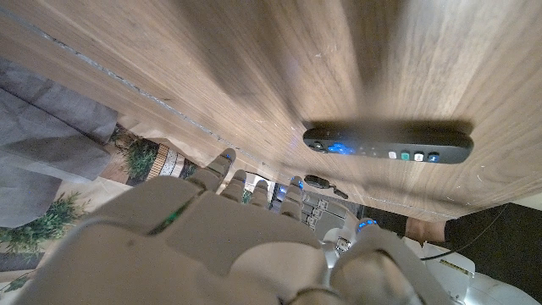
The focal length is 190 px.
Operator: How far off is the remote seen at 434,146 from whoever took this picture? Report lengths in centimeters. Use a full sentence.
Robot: Measured from the camera, the remote seen at 434,146 is 14.4 centimetres away.
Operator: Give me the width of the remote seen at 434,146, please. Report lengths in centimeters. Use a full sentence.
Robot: In reality, the remote seen at 434,146 is 2.4 centimetres wide.
